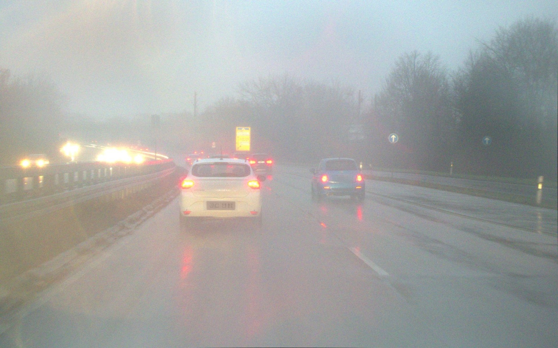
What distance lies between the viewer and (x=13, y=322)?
938 cm

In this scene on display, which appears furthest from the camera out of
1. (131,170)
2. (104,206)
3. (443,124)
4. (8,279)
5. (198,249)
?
(443,124)

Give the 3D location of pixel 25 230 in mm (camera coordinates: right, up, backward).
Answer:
(-4634, -1105, -18308)

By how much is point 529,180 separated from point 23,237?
20.0m

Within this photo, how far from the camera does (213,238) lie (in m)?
19.4

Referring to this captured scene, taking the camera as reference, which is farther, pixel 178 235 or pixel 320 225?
pixel 320 225

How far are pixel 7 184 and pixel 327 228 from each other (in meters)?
18.6

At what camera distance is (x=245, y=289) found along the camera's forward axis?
64.0 feet

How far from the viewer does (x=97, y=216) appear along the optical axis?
23431 millimetres

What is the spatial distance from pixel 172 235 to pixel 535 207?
16.7 meters

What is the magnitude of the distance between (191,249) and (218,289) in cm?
94

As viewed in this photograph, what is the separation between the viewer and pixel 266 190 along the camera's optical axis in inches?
771

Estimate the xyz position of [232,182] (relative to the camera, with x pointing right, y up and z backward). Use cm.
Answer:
(-88, -24, -1952)

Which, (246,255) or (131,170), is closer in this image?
(246,255)

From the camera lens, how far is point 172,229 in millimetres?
19407

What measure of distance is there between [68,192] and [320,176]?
13.3 metres

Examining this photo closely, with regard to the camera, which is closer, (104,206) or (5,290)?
(5,290)

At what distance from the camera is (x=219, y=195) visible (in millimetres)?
19463

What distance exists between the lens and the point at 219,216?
63.9 feet

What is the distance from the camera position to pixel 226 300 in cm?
1937

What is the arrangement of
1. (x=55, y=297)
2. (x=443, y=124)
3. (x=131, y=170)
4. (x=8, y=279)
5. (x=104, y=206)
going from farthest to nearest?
(x=443, y=124)
(x=131, y=170)
(x=104, y=206)
(x=8, y=279)
(x=55, y=297)

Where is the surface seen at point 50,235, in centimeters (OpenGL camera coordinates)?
(-407, -117, -1791)

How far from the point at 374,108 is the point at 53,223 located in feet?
149
